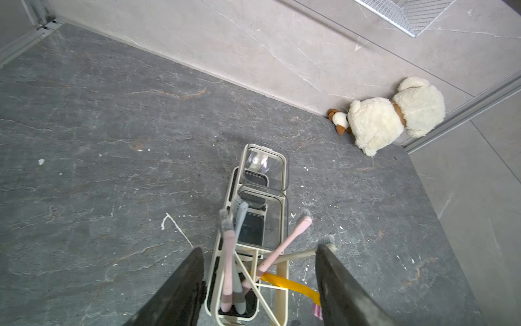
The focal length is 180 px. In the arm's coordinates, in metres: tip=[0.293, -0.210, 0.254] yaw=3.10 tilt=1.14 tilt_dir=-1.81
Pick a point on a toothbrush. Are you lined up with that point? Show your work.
Toothbrush: pixel (306, 221)
Spot straight below the gripper: (200, 285)
Offset right in the image ≈ 0.080 m
Offset up in the image ≈ 0.046 m
Image right, in the arm's axes = (cos(yaw), sin(yaw)) = (cos(3.10), sin(3.10)) = (-0.999, 0.042)
Image up, in the arm's axes = (-sin(yaw), cos(yaw)) = (-0.042, -0.999)
Move = offset right × image right + offset up × image up = 0.080 × (-0.999, 0.042) + 0.046 × (-0.042, -0.999) = (-0.082, -0.043) m
New position = tip + move = (0.293, -0.210) + (-0.082, -0.043) = (0.211, -0.253) m
Length of the move = √((-0.082)² + (-0.043)²) = 0.093 m
Lined up (within 0.02 m)? 0.093 ≥ 0.02, so no
